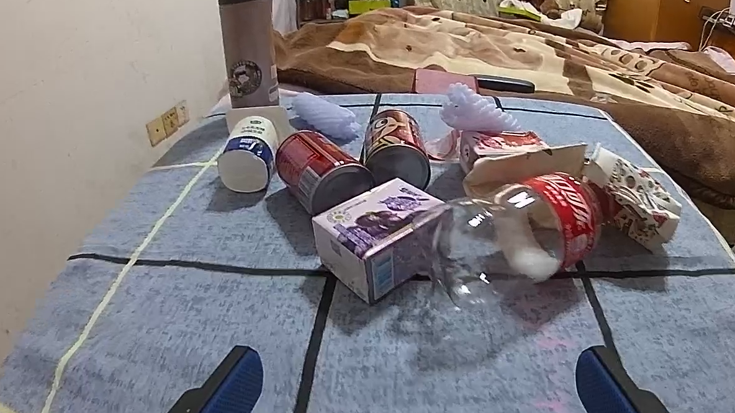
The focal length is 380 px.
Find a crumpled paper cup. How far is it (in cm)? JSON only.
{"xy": [634, 191], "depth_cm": 22.4}
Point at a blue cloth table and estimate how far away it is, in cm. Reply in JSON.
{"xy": [423, 402], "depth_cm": 16.2}
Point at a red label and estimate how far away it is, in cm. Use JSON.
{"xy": [571, 215], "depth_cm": 19.5}
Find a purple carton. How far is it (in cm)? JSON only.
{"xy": [380, 240], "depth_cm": 19.7}
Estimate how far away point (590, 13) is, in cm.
206.8
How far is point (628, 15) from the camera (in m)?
1.801
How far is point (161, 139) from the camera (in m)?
1.104
